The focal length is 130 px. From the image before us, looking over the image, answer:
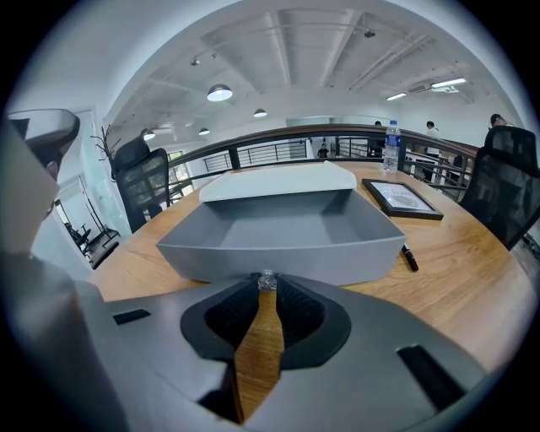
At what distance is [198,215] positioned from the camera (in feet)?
0.638

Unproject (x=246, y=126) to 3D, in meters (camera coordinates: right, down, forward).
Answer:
(-1.145, -4.222, 5.481)

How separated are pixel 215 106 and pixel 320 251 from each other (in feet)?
22.769

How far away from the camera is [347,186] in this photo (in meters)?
0.184

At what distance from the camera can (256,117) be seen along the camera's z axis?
16.690ft

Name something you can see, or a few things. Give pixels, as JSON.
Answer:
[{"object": "drawer", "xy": [278, 240]}, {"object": "small knob", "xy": [267, 282]}]

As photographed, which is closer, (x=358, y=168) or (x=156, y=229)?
(x=156, y=229)

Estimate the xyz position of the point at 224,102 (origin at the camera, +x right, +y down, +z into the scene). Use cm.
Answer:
(-206.1, -493.8, 441.5)

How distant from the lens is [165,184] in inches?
20.89

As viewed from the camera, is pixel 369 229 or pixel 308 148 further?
pixel 308 148

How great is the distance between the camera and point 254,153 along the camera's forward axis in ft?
20.418

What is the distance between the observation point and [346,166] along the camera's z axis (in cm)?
56.6

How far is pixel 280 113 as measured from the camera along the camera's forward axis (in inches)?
191.31

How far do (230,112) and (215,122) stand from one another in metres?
0.992

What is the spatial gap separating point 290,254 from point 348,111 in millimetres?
7113

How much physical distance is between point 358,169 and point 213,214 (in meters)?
0.621

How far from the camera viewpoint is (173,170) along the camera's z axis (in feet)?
17.426

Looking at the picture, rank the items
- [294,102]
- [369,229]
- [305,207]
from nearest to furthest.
1. [369,229]
2. [305,207]
3. [294,102]
